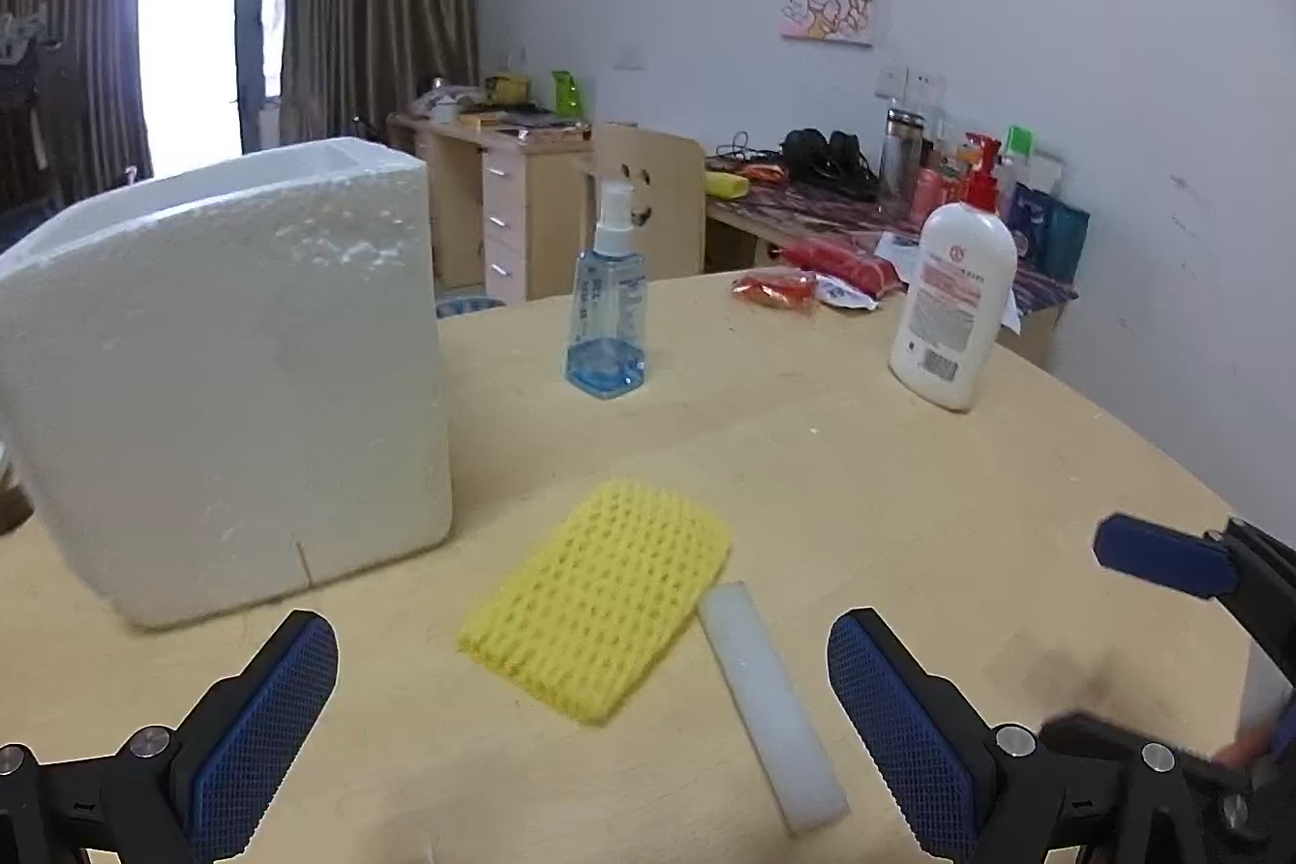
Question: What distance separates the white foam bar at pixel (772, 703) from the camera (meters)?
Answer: Roughly 0.189 m from the viewpoint.

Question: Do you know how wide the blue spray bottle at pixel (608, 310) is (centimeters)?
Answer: I'd say 4.4 cm.

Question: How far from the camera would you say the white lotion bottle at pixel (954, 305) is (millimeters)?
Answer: Roughly 345 mm.

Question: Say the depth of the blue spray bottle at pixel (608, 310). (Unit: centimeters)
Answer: It's about 34.3 cm away.

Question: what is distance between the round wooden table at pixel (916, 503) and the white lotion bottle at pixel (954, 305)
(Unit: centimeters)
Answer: Somewhere around 15.6 cm.

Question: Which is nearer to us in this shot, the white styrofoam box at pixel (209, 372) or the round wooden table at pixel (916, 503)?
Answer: The white styrofoam box is closer.

